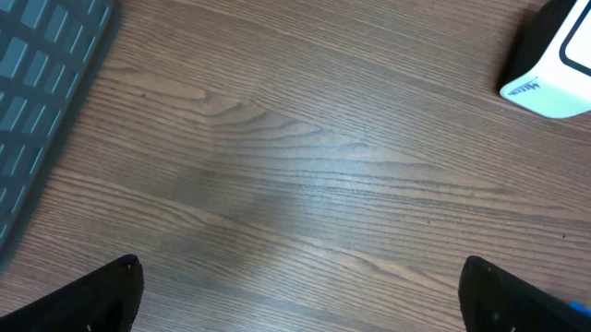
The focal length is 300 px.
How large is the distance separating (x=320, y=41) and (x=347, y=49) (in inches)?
1.25

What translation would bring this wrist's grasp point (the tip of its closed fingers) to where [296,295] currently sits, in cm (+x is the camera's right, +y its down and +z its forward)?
(0.2, 10.7, 23.2)

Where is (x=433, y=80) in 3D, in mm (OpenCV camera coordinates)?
(161, -101, 350)

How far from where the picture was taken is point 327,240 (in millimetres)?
332

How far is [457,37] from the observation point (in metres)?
0.35

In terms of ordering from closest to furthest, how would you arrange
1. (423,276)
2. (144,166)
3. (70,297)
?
(70,297), (144,166), (423,276)

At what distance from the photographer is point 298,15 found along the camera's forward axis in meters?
0.34

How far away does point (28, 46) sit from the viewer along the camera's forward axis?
0.20 m

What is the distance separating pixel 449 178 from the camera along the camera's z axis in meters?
0.35

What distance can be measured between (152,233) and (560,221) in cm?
47.4

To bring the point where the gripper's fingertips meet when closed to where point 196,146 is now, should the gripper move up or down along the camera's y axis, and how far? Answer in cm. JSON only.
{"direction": "up", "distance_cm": 5.6}

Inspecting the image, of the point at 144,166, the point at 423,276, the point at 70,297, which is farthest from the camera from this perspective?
the point at 423,276

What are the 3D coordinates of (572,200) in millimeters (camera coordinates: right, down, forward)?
(336, 41, 362)

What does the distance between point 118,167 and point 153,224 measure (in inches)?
2.78

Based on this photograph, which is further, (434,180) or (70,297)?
(434,180)

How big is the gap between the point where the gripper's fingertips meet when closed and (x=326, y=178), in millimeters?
242

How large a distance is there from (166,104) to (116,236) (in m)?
0.15

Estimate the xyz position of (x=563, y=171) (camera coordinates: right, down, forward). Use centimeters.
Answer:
(32.6, 0.5, 36.2)

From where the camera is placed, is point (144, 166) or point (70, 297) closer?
point (70, 297)

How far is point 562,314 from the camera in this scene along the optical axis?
61 mm

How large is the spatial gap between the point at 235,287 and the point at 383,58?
1.000 feet

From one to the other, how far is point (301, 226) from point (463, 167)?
0.662 feet

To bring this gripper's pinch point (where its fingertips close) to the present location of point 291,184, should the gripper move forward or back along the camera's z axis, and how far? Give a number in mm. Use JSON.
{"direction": "forward", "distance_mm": 235}

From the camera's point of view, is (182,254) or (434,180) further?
(434,180)

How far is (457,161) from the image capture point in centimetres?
34.9

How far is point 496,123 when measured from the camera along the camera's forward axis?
0.36 meters

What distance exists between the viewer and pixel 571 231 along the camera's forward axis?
36.0 cm
